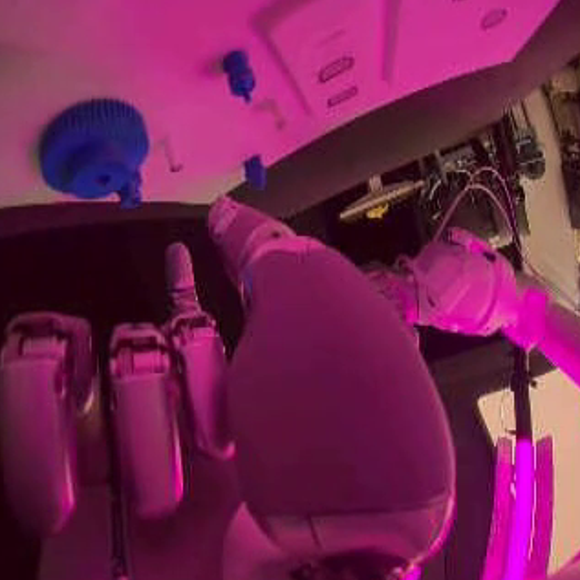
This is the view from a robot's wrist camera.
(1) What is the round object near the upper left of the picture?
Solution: A blue toothed gear
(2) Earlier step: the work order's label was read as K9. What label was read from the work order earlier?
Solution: The work order's label was read as K9.
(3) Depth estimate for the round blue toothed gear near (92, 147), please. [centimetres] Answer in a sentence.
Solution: I'd say 8.9 cm.
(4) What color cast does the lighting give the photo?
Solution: The lighting gives much of the photo a strong pink-magenta cast.
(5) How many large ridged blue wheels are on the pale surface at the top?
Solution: There is one large ridged blue wheel.
